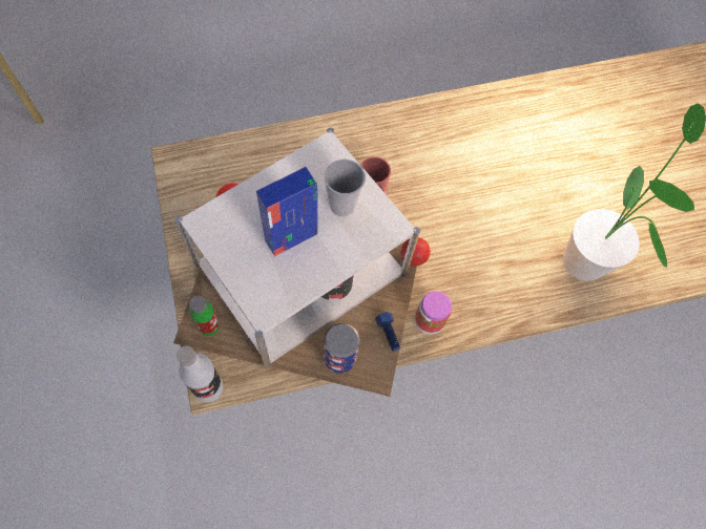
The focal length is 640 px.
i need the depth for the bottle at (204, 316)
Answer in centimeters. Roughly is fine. ~119cm.
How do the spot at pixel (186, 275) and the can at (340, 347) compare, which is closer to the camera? The can at (340, 347).
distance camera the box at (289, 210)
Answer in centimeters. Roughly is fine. ~103cm.
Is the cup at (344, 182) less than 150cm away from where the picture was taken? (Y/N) Y.
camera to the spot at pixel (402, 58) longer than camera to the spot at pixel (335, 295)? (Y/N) Y.
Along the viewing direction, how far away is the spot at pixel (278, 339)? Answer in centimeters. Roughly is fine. ~127cm.
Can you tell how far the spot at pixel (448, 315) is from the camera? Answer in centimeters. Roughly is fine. ~123cm.
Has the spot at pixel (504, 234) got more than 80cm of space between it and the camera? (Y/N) Y.
